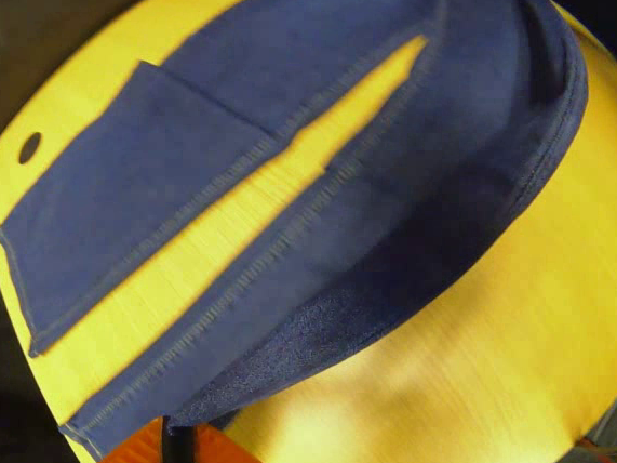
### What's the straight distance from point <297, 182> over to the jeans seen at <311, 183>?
Straight line: 1.0 cm.

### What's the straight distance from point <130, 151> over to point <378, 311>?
Straight line: 26.1 cm.

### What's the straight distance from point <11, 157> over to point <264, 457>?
Straight line: 53.4 cm.

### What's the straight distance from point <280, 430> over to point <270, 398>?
Straight line: 2.5 cm.

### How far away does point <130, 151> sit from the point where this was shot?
Approximately 28.5 cm.

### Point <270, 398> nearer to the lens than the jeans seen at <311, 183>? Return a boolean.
true

